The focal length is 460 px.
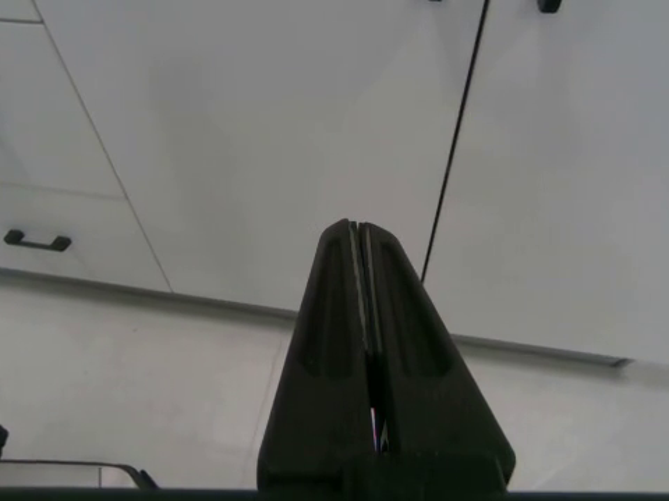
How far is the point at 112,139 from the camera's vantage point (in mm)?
508

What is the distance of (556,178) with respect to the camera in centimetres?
45.4

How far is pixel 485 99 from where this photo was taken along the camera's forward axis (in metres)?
0.407

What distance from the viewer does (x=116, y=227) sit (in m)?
0.630

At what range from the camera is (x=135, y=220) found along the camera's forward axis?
610mm

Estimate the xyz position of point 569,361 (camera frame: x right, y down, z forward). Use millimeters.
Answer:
(390, 185, 766)

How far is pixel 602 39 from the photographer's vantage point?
0.352 metres

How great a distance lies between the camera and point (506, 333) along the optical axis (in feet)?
2.173

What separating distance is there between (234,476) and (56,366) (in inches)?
14.58

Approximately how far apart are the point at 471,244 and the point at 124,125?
1.361 ft

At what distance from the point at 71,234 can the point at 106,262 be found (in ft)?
0.217

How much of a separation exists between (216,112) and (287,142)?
3.06 inches

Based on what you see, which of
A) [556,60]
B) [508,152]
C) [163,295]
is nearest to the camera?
[556,60]

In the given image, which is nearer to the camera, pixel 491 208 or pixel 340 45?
pixel 340 45

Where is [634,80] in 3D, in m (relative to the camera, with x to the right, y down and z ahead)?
(0.242, -0.138, 0.371)

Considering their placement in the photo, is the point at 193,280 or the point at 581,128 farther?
the point at 193,280

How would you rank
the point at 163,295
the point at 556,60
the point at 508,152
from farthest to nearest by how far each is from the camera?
1. the point at 163,295
2. the point at 508,152
3. the point at 556,60

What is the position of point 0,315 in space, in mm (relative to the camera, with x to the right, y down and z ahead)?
(-620, 121, 829)

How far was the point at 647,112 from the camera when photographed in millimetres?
389

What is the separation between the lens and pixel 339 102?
1.421 feet

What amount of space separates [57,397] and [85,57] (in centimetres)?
55.9
